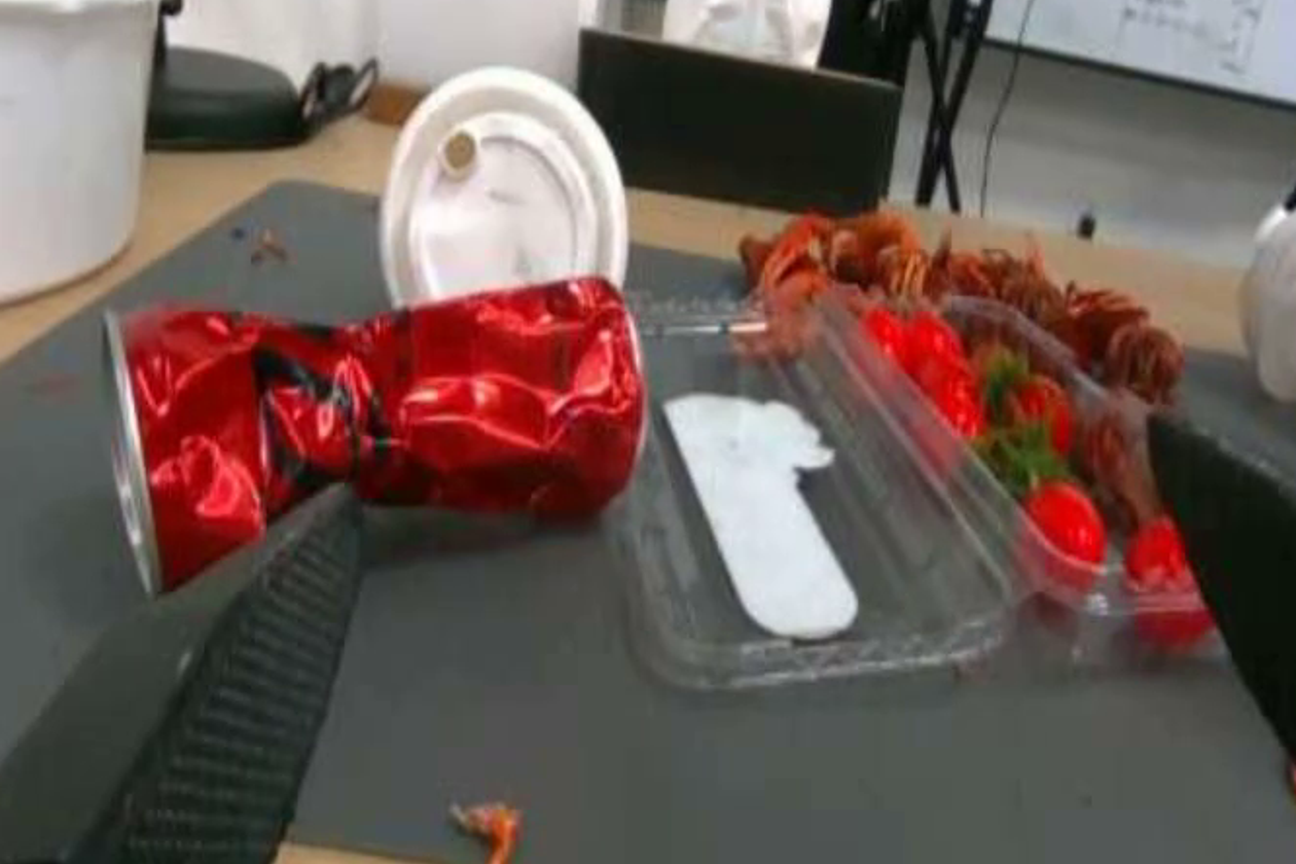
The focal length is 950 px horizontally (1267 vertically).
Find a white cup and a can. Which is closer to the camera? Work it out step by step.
White cup: pixel (503, 183), depth ≈ 32.7 cm
Can: pixel (380, 411), depth ≈ 22.8 cm
Compare the depths: 22.8 < 32.7
Closer: can
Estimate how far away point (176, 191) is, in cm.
49.2
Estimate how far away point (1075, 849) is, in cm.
20.6
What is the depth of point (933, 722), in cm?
23.4
